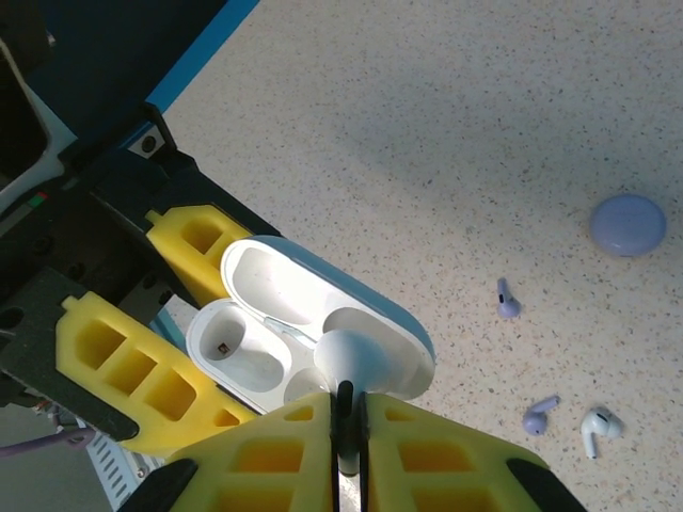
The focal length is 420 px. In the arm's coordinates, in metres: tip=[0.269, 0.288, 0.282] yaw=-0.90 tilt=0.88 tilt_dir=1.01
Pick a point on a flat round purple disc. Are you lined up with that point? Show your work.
Flat round purple disc: at (628, 225)
Where the gripper would land if lowered vertically: (349, 415)
Offset right in the picture: about 0.128 m
Offset up in the picture: about 0.131 m
Picture right, in the arm's axes = (cos(yaw), sin(yaw)) = (cos(-0.90), sin(-0.90)) = (0.622, -0.783)
Picture up, in the arm's axes = (-sin(yaw), cos(yaw)) = (0.783, 0.622)
Move = offset right * picture right + offset up * picture up = 0.128 * (0.622, -0.783) + 0.131 * (0.783, 0.622) = (0.182, -0.019) m
Goal = tip + move = (0.269, 0.288) + (0.182, -0.019) = (0.451, 0.269) m
Distance to move = sqrt(0.182^2 + (-0.019)^2) = 0.183 m
Lined up (within 0.02 m)? 0.183 >= 0.02, so no
